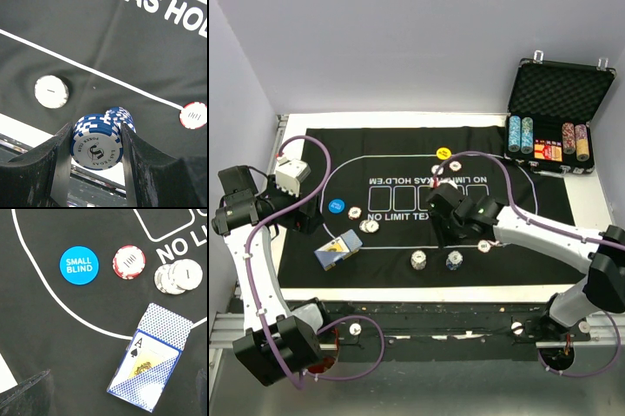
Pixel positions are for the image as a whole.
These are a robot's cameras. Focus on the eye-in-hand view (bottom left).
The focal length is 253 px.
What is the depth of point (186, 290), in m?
0.35
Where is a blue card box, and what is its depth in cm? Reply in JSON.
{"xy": [150, 357], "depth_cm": 32.4}
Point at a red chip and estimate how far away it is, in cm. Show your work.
Position in the image: (129, 262)
Edges: (116, 274), (140, 249)
Size in pixels = sqrt((140 - 116)^2 + (274 - 249)^2) = 35 px
Physical size ≈ 4.5 cm
Distance from the camera = focal length * physical size / size in pixels = 253 * 4.5 / 35 = 32.5 cm
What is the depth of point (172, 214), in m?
0.34
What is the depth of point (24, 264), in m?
0.33
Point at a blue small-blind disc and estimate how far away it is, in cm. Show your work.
Position in the image: (79, 265)
Edges: (79, 246), (79, 285)
Size in pixels = 285 - 246 = 39 px
Physical size ≈ 5.1 cm
Distance from the camera = focal length * physical size / size in pixels = 253 * 5.1 / 39 = 33.1 cm
